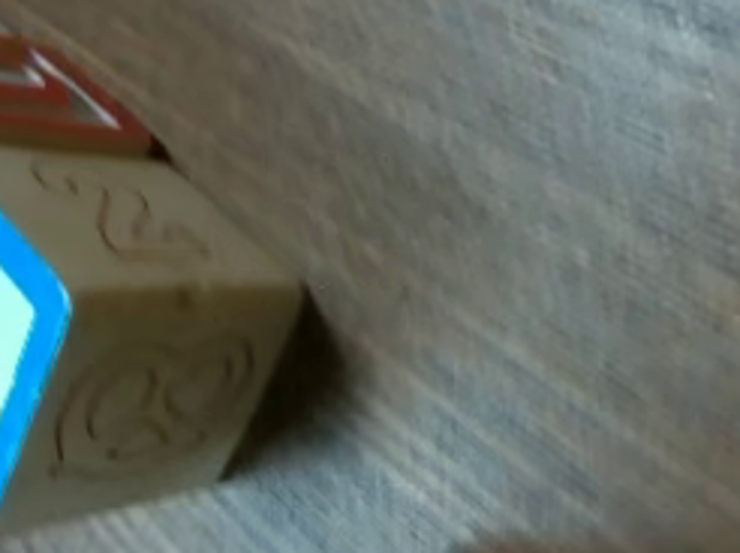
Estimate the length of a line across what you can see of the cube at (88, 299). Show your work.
Actual size: about 4.2 cm
Edges: (22, 531), (128, 161)
Apparent size = sqrt((128 - 22)^2 + (531 - 161)^2) = 385 px
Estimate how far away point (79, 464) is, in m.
0.096
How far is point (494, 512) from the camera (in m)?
0.093
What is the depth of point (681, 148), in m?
0.081
